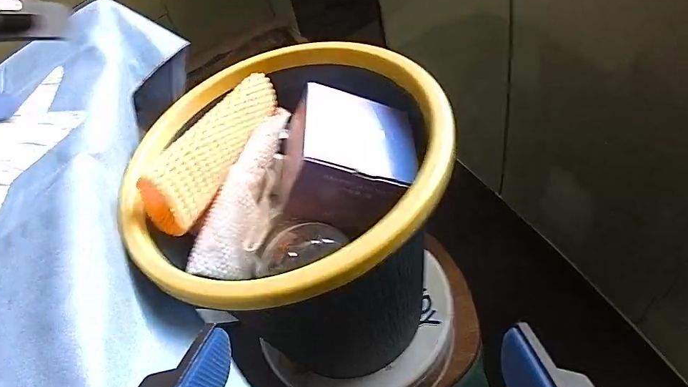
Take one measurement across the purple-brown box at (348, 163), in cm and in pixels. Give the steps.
Actual size ≈ 9.0 cm
Endpoints: (331, 224), (367, 99)
Apparent size = sqrt((367 - 331)^2 + (224 - 99)^2) = 130 px
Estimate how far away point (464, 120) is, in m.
0.909
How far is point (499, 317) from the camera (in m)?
0.840
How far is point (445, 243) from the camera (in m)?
0.964
